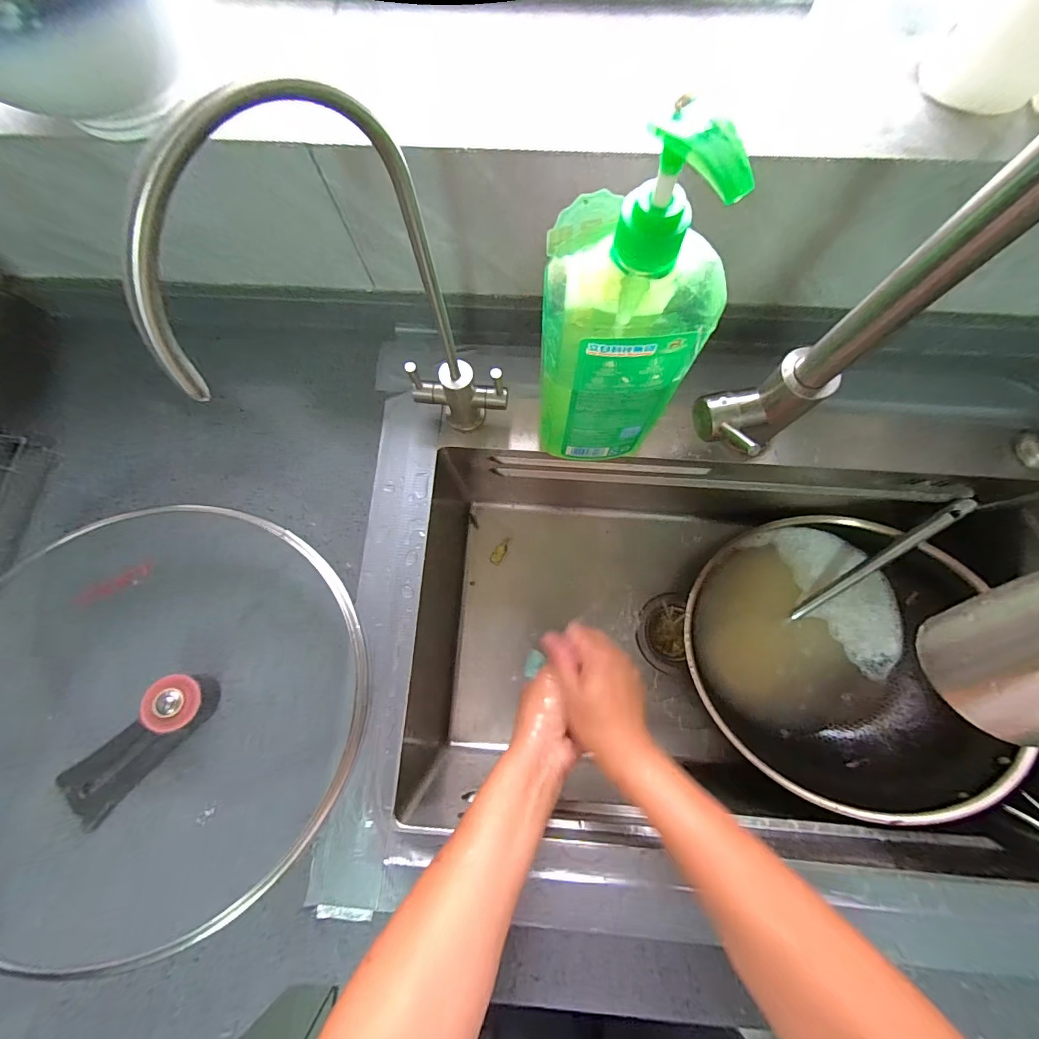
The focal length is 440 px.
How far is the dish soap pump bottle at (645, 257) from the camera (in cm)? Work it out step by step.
Edges: (684, 96), (600, 460)
Actual size ≈ 25.9 cm
Apparent size = √((684 − 600)² + (460 − 96)²) = 374 px
Distance from the camera = focal length × actual size / apparent size = 440 × 25.9 / 374 = 30.5 cm
